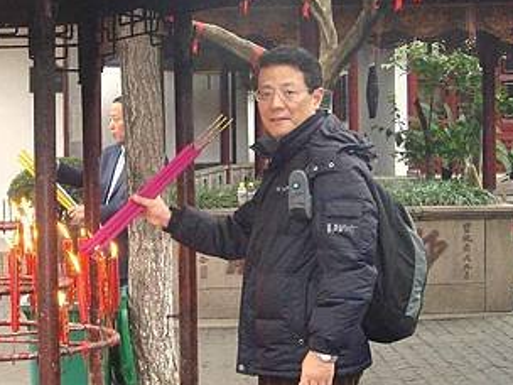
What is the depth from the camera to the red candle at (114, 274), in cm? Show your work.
Edges: (114, 244), (113, 313)
Real span parallel to the image plane ≈ 31.8 cm
Span in pixels = √((114 − 113)² + (313 − 244)²) = 69 px
Focal length ≈ 1140 px
Distance = focal length × real span / span in pixels = 1140 × 31.8 / 69 = 525.4 cm
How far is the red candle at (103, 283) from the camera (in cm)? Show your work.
Edges: (103, 251), (105, 315)
Real span parallel to the image plane ≈ 28.6 cm
Span in pixels = √((105 − 103)² + (315 − 251)²) = 64 px
Distance = focal length × real span / span in pixels = 1140 × 28.6 / 64 = 509.4 cm
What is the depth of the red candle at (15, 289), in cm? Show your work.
Edges: (13, 248), (16, 331)
Real span parallel to the image plane ≈ 32.0 cm
Span in pixels = √((16 − 13)² + (331 − 248)²) = 83 px
Distance = focal length × real span / span in pixels = 1140 × 32.0 / 83 = 439.5 cm
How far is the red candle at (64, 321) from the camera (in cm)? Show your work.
Edges: (62, 292), (64, 344)
Real span parallel to the image plane ≈ 23.1 cm
Span in pixels = √((64 − 62)² + (344 − 292)²) = 52 px
Distance = focal length × real span / span in pixels = 1140 × 23.1 / 52 = 506.4 cm
